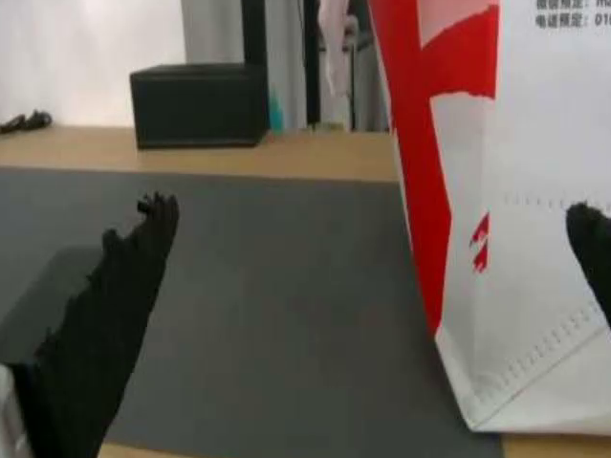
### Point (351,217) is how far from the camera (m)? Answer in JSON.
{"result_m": 0.495}

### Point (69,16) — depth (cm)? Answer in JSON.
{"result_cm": 93.2}

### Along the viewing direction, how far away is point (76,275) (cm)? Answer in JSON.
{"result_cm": 8.8}

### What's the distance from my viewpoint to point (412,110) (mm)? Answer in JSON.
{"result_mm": 254}

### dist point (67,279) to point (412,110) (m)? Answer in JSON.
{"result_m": 0.204}

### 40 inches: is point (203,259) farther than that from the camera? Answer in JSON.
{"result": false}

